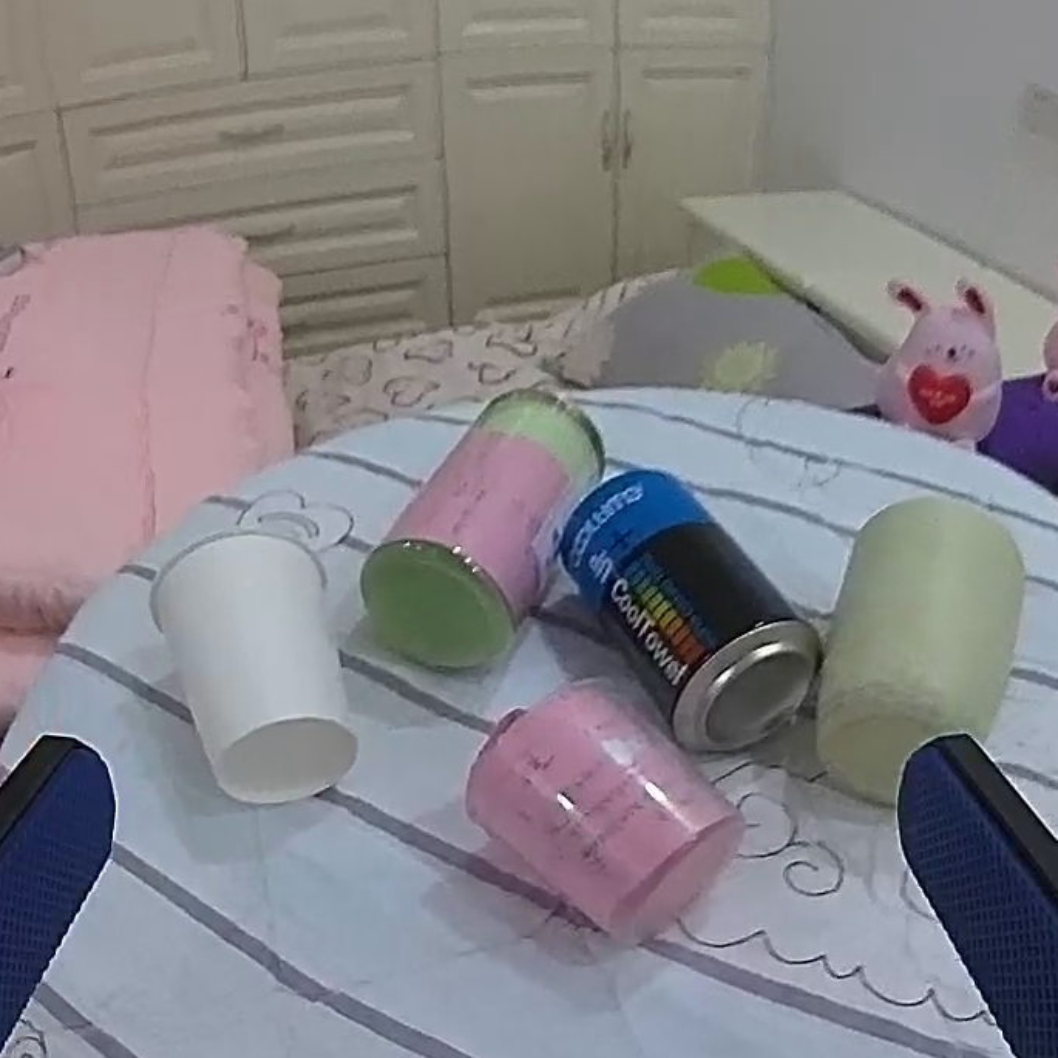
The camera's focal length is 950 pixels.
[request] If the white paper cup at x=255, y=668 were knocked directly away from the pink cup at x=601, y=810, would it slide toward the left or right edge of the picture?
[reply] left
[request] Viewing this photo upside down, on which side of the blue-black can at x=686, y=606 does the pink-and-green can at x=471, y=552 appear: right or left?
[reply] right
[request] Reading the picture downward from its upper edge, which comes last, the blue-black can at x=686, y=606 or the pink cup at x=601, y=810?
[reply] the pink cup
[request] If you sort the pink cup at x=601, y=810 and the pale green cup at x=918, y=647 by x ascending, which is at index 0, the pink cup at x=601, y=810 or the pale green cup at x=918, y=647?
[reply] the pink cup
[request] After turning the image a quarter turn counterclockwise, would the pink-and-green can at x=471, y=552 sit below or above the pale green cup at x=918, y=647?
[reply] below
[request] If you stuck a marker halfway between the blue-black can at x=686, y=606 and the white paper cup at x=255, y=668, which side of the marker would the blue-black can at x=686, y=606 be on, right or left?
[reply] right
